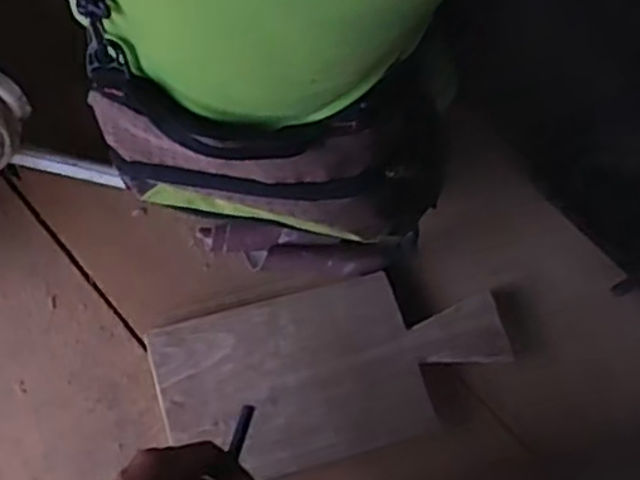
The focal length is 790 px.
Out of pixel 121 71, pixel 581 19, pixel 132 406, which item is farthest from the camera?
pixel 581 19

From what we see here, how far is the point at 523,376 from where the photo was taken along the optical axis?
70.4cm

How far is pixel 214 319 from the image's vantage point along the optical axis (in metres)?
0.665

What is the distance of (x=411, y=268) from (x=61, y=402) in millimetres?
318

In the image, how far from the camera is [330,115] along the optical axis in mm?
510

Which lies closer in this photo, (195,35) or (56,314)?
(195,35)

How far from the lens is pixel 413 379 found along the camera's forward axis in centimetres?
68.7

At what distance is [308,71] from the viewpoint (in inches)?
18.08

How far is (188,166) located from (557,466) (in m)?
0.408

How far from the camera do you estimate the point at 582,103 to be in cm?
96.9

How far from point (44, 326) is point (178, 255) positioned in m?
0.132

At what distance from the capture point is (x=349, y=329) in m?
0.687

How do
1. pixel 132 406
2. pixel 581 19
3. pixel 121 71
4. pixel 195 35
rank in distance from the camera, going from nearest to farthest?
pixel 195 35 < pixel 121 71 < pixel 132 406 < pixel 581 19

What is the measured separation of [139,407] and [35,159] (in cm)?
23.8

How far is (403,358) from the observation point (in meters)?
0.688

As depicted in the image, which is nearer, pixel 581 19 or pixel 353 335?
pixel 353 335

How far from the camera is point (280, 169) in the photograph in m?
0.534

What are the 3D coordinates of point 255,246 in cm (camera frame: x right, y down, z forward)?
(-5.9, 0.5, 69.3)

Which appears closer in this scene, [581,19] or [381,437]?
[381,437]

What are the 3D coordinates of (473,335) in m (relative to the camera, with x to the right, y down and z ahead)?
(0.128, 0.081, 0.707)

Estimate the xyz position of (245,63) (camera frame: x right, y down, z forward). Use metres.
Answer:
(-0.045, -0.105, 0.465)

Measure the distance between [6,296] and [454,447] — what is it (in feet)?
1.307

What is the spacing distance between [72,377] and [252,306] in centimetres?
16.3
